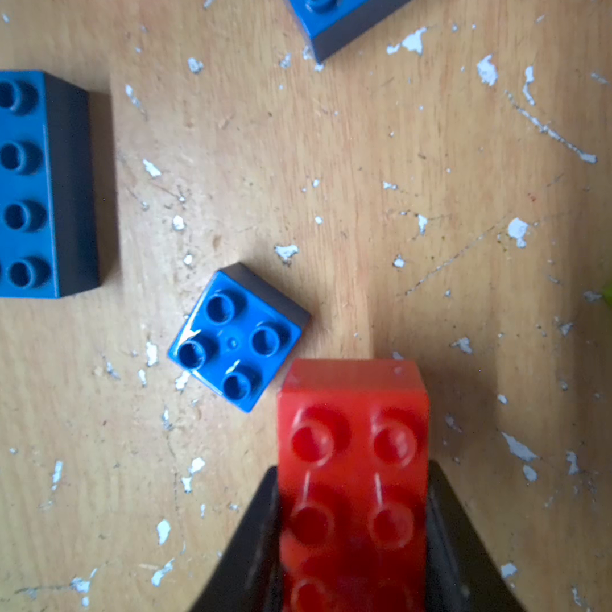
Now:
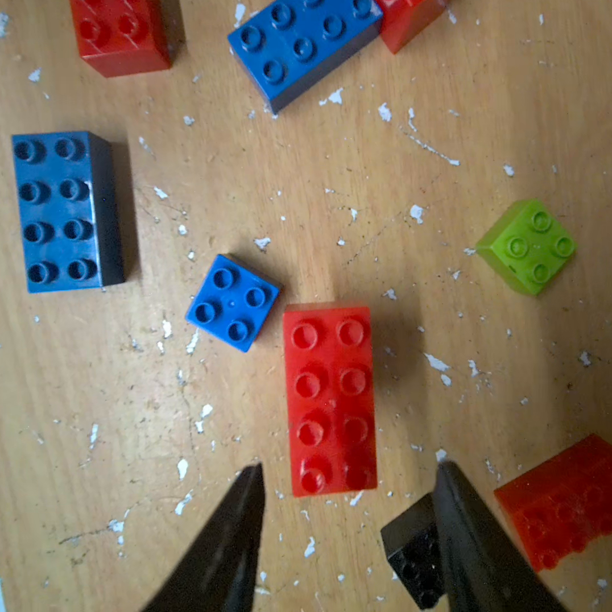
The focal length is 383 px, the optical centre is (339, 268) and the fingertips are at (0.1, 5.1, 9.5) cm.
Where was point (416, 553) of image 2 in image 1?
out of view
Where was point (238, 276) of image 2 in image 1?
[243, 306]
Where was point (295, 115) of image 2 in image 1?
[349, 66]
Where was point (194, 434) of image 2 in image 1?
[179, 492]
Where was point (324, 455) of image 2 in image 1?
out of view
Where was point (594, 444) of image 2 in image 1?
out of view
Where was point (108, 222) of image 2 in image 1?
[74, 205]
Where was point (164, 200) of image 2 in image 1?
[156, 179]
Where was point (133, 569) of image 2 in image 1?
out of view
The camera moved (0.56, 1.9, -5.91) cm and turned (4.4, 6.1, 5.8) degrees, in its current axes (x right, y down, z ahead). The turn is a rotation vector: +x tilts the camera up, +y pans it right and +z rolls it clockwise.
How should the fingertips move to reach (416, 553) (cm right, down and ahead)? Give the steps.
In image 1: out of view, so can't triangulate
Depth by eye ≈ 18.0 cm
Right of the camera ≈ 3.6 cm
Down from the camera ≈ 12.5 cm
From the fingertips = (right, down, depth) - fingertips = (3.6, 12.5, 18.0) - (0.1, 5.1, 9.5) = (3.5, 7.4, 8.5) cm
Between the fingers? no
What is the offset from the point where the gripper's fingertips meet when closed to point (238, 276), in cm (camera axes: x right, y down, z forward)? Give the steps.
In image 1: (243, 306)
Lens distortion: small
With the camera's turn undone = (243, 306) rotated by (-4.4, -6.1, -5.8) degrees = (203, 350)
Parallax in y = 350 - 276 = 74 px
Pixels from centre = 350 - 268 = 82 px
Depth = (focal length · move down - pixels from centre · move ahead) / parallax = (383 · 1.9 - 82 · (-5.91)) / 74 = (727.7 - (-484.62)) / 74 = 1212.32 / 74 = 16.4 cm
Right of the camera = (x - centre x) · depth / focal length = (238 - 339) · 16.4 / 383 = -4.3 cm
Down from the camera = (y - centre y) · depth / focal length = (276 - 268) · 16.4 / 383 = 0.3 cm
From the fingertips = (right, down, depth) - fingertips = (-4.3, 0.3, 16.4) - (0.1, 5.1, 9.5) = (-4.4, -4.8, 6.9) cm
Between the fingers? no
